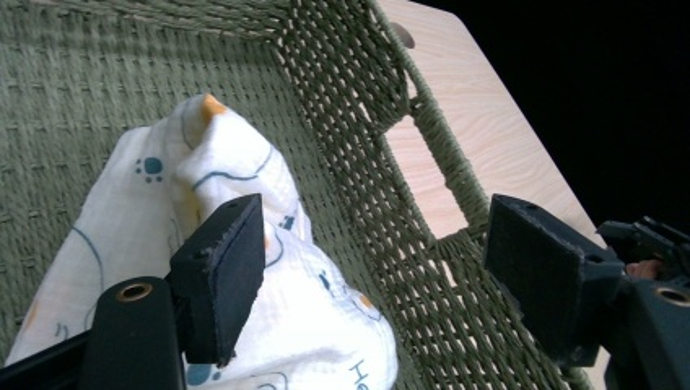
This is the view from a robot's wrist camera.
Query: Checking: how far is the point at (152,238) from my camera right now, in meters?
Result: 0.188
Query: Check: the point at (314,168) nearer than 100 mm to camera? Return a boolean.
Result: false
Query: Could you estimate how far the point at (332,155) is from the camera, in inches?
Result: 11.5
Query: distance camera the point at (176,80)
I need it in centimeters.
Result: 25.9
